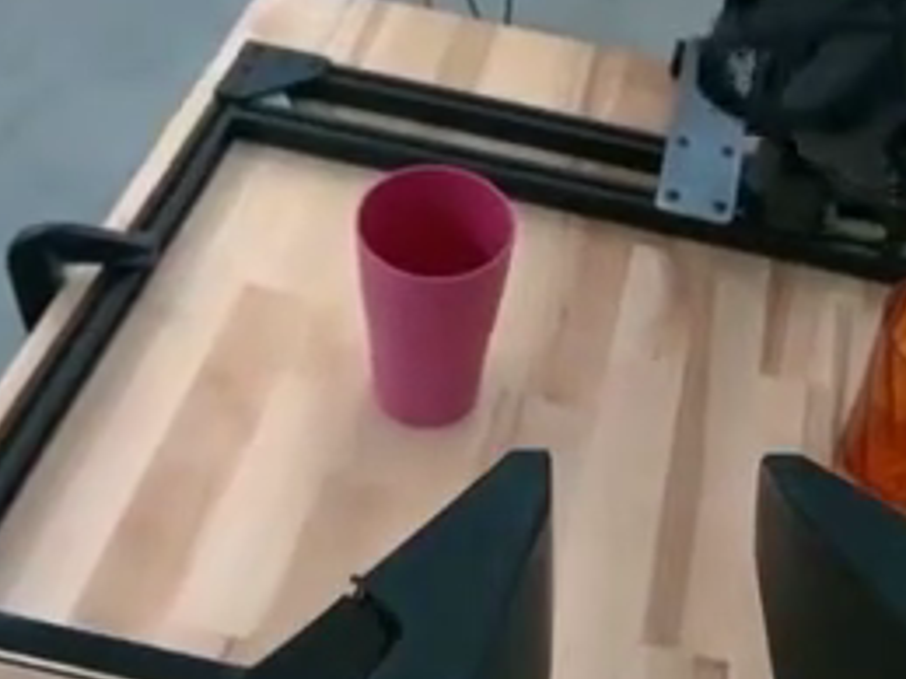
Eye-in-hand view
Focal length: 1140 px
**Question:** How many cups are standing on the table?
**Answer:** There is one cup standing on the table.

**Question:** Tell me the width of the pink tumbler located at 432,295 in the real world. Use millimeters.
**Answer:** 65 mm

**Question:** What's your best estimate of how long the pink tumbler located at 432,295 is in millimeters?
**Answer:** 143 mm

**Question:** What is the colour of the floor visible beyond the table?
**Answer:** The floor is grey.

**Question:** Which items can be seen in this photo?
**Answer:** A pink cup, a wooden table, a black frame, a metal plate, an orange item and two dark gripper fingers.

